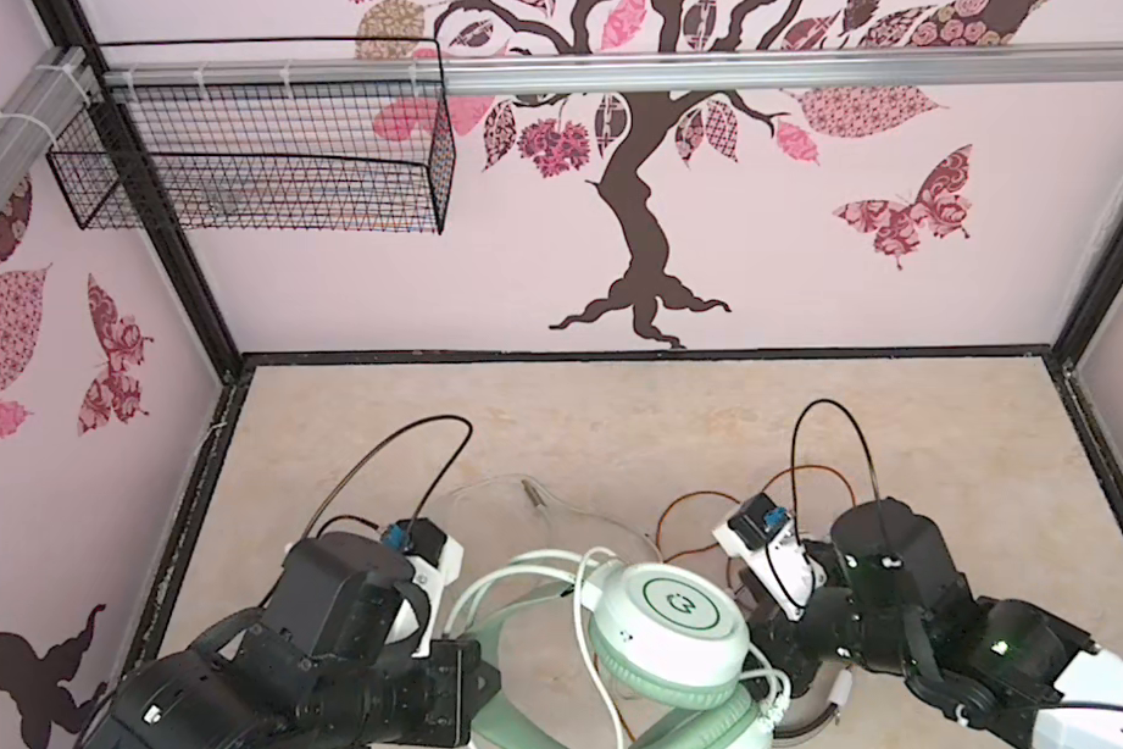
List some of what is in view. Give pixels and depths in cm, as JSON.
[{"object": "black wire basket", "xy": [351, 159], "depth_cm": 80.7}]
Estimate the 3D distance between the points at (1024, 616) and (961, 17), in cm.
66.8
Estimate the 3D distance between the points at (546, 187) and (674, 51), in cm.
22.8
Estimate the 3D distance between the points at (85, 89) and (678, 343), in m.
0.760
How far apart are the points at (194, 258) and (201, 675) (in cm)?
82.6
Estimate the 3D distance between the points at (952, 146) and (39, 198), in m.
0.985
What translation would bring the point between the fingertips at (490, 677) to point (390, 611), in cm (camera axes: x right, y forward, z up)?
-3.2, -17.4, 8.4
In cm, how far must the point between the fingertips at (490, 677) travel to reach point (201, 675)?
26.1
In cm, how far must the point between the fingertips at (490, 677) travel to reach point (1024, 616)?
37.7
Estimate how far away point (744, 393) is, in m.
1.196
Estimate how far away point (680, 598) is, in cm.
56.1
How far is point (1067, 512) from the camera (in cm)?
107.3
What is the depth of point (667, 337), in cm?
126.2
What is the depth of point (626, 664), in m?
0.524
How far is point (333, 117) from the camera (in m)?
0.945
